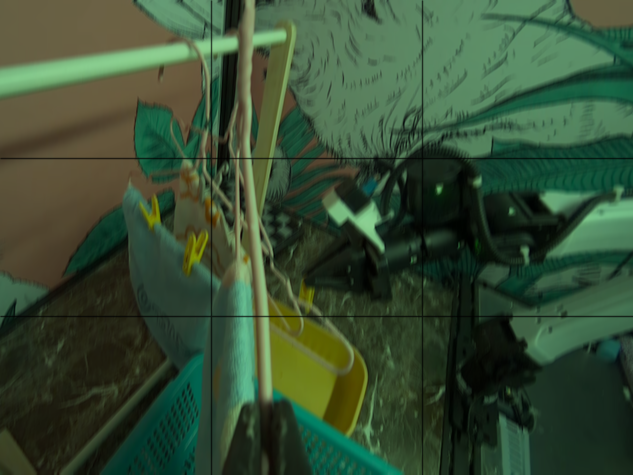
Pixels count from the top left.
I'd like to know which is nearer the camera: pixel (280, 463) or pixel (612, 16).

pixel (280, 463)

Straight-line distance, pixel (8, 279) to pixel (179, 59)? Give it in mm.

505

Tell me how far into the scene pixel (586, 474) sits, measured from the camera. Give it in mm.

590

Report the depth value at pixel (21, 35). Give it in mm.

360

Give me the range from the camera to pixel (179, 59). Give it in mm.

241

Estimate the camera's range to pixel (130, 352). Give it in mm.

479

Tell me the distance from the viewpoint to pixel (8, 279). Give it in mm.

440

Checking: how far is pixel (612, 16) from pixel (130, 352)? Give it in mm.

946

